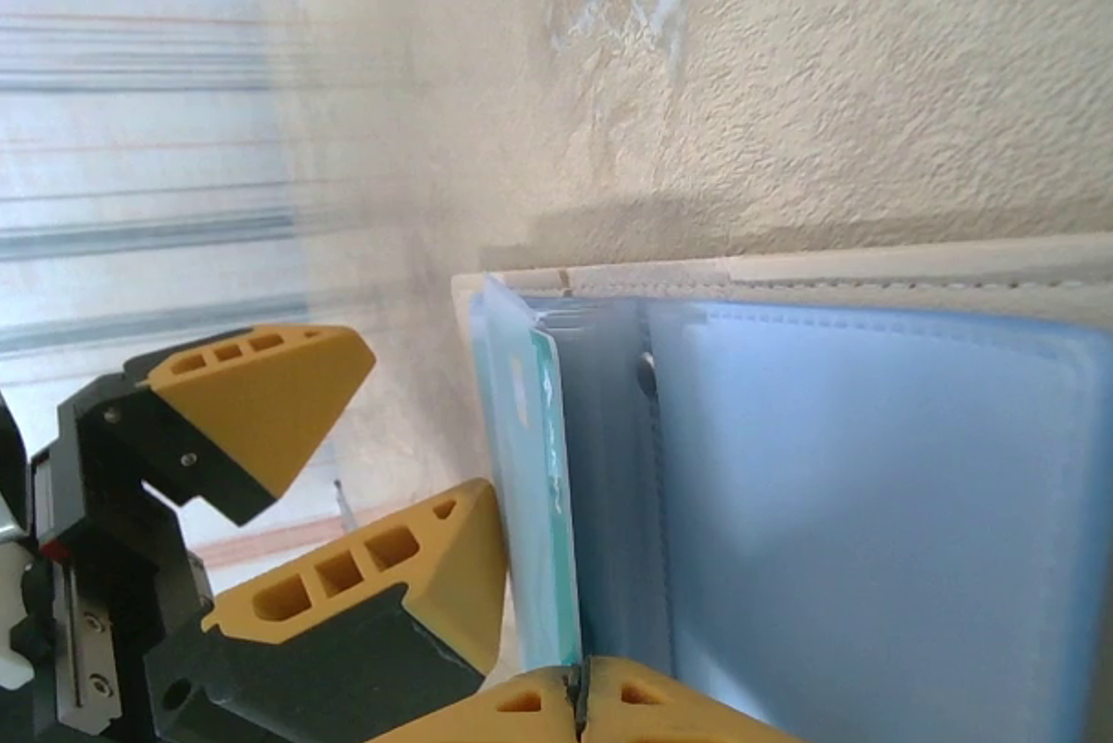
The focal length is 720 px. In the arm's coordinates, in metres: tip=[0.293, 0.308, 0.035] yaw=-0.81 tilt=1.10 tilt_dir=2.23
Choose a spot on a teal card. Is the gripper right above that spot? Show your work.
Teal card: pixel (543, 477)
Spot straight below the gripper: (723, 647)
Gap right in the picture ≈ -0.019 m
Gap up in the picture ≈ 0.022 m
Picture right, in the arm's axes = (cos(yaw), sin(yaw)) = (cos(-0.81), sin(-0.81)) = (0.689, -0.724)
Picture up, in the arm's axes = (-sin(yaw), cos(yaw)) = (0.724, 0.689)
Move = gap right × picture right + gap up × picture up = -0.019 × (0.689, -0.724) + 0.022 × (0.724, 0.689) = (0.003, 0.029) m
New position = tip + move = (0.293, 0.308) + (0.003, 0.029) = (0.296, 0.337) m
Length of the move = √(0.003² + 0.029²) = 0.029 m
Lined up (within 0.02 m)? 0.029 ≥ 0.02, so no
